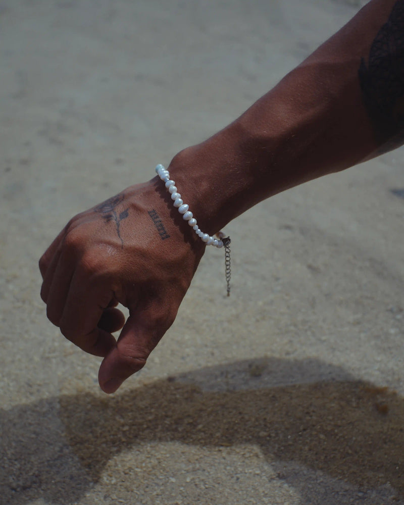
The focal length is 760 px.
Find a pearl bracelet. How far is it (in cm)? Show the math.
Location: (185, 208)
Edge pixels: (155, 167), (218, 248)
Span in pixels = √((218 - 155)² + (248 - 167)²) = 103 px
Actual span ≈ 6.3 cm
Distance = focal length · actual span / span in pixels = 760 · 6.3 / 103 = 46.5 cm
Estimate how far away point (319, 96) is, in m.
0.46
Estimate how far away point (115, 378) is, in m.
0.46
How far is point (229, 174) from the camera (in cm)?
46.6
